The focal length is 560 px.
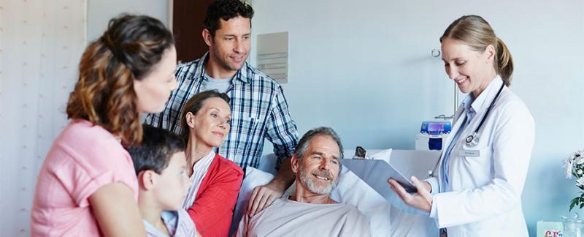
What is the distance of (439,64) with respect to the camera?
3.39 metres

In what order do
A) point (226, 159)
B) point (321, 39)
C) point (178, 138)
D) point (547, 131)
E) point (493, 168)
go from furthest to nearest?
point (321, 39), point (547, 131), point (226, 159), point (493, 168), point (178, 138)

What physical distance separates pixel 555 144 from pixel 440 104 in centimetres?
67

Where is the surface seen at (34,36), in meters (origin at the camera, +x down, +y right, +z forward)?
(-0.52, -1.64, 3.56)

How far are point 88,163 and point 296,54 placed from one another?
301 centimetres

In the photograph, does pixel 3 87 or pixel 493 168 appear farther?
pixel 3 87

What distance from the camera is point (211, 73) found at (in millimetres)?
2650

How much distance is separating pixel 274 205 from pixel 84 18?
2176 millimetres

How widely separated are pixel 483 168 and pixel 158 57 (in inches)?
47.2

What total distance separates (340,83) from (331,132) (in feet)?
4.37

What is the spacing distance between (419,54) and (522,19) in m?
0.62

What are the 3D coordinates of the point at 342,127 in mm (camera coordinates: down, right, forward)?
(62, 342, 3754)

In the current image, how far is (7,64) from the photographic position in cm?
347

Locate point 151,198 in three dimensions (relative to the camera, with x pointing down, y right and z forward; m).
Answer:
(0.19, -0.34, 1.35)

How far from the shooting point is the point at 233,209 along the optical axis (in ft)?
7.50

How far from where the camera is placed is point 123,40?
1.08 metres

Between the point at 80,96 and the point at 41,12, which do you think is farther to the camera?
the point at 41,12

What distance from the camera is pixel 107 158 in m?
1.05

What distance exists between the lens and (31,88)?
11.7 ft

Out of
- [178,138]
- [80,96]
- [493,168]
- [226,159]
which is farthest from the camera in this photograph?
[226,159]

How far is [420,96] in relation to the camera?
346cm

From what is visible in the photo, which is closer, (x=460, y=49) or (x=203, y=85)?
(x=460, y=49)

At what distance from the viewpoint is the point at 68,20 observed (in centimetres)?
368
